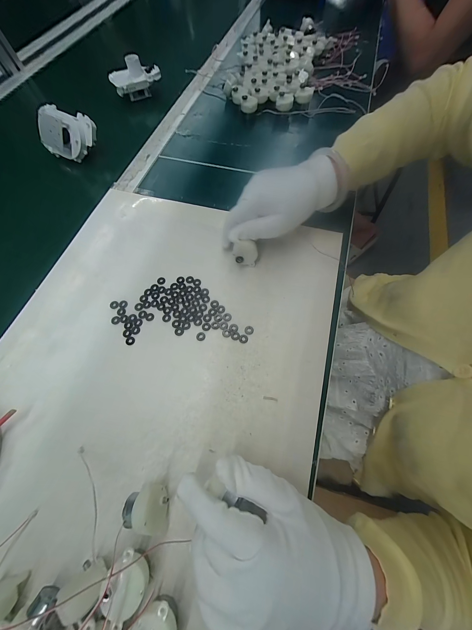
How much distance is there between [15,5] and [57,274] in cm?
123.9

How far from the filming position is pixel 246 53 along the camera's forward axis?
1.541ft

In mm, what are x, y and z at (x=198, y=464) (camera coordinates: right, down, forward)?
(-37, 146, 213)

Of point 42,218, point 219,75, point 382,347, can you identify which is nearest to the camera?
point 382,347

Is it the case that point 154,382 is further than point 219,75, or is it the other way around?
point 219,75

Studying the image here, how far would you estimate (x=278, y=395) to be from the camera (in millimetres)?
233

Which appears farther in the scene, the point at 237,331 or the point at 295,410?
the point at 237,331

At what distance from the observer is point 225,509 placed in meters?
0.160

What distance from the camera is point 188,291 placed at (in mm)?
288

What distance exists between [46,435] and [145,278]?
20.1 cm

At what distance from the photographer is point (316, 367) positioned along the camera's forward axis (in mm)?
240

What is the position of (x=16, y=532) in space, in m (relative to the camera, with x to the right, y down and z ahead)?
(-0.195, 0.193, 0.194)

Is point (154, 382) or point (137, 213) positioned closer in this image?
point (154, 382)

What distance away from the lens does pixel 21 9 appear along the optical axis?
0.768 m

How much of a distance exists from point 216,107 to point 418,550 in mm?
742

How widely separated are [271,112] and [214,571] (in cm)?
63.0

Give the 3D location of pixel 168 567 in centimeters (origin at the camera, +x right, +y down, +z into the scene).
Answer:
(-5.9, 21.8, 18.8)

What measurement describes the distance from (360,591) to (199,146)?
1.914 ft

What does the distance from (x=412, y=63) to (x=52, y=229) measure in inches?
47.68

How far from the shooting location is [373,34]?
554 millimetres

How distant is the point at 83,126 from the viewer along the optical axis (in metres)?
0.365

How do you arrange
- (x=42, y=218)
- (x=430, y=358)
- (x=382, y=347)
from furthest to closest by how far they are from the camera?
(x=42, y=218) > (x=382, y=347) > (x=430, y=358)

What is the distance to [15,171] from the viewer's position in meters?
0.669
